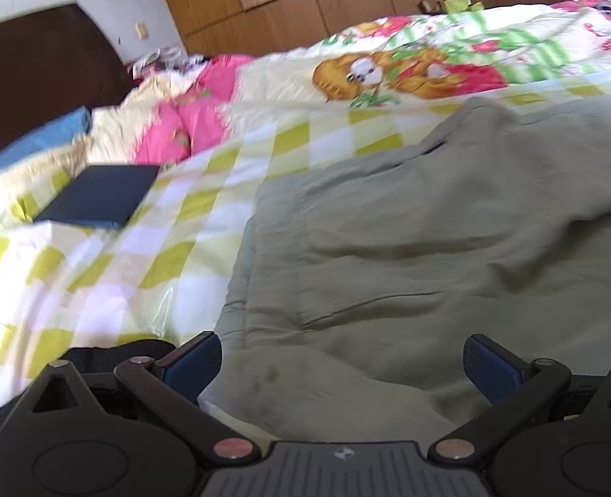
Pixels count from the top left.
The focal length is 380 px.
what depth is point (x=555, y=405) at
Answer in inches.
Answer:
Point (x=555, y=405) sits 2.9 inches from the camera.
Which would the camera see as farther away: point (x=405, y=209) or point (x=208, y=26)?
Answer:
From the camera's viewpoint, the farther of point (x=405, y=209) and point (x=208, y=26) is point (x=208, y=26).
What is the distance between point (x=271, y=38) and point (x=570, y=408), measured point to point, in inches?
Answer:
The distance of point (x=271, y=38) from point (x=570, y=408) is about 91.3 inches.
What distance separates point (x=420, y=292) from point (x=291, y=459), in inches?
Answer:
The distance separating point (x=420, y=292) and point (x=291, y=459) is roughly 7.7 inches.
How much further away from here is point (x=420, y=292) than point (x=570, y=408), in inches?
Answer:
The extra depth of point (x=420, y=292) over point (x=570, y=408) is 6.4 inches.
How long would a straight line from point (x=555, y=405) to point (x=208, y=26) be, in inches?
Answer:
The vector from point (x=555, y=405) to point (x=208, y=26) has a length of 94.4 inches.
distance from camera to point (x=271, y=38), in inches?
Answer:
From the viewpoint of this photo, point (x=271, y=38) is 78.3 inches away.
